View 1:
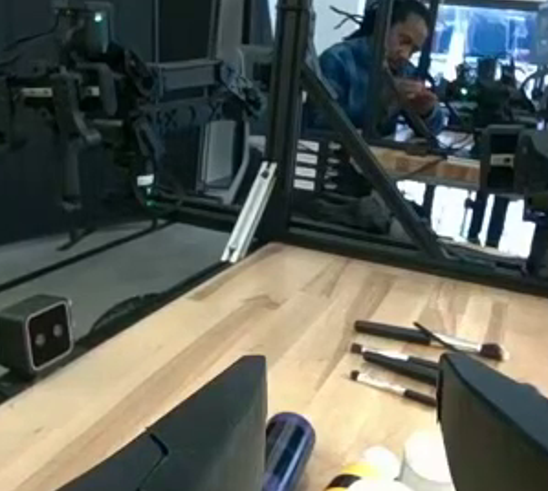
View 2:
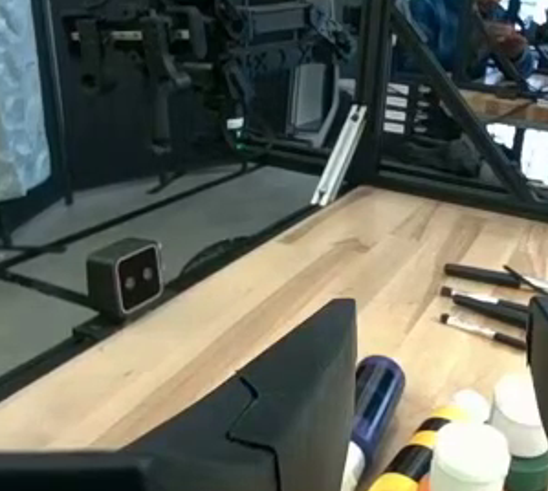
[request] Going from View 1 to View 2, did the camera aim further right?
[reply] no
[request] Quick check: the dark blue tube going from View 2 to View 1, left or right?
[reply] left
